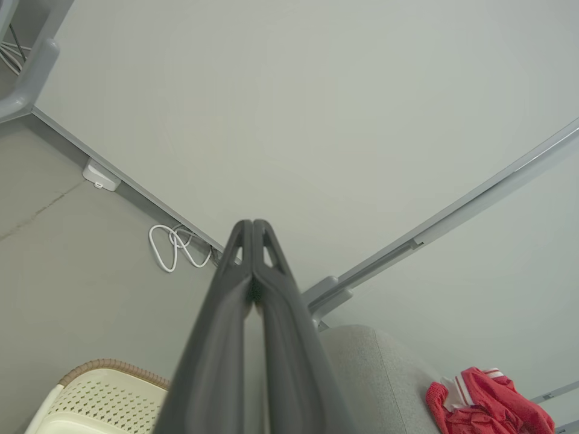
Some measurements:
Q: Depth comparison between point 365,407 and point 131,85: which is farther? Reply in plain English.
A: Point 131,85 is farther.
Q: In this picture, how far from the camera is point 74,351 in centimeters? Reply in plain English.
A: 47.6 centimetres from the camera.
Q: Is point 488,40 less than 97 centimetres from the camera?
A: yes
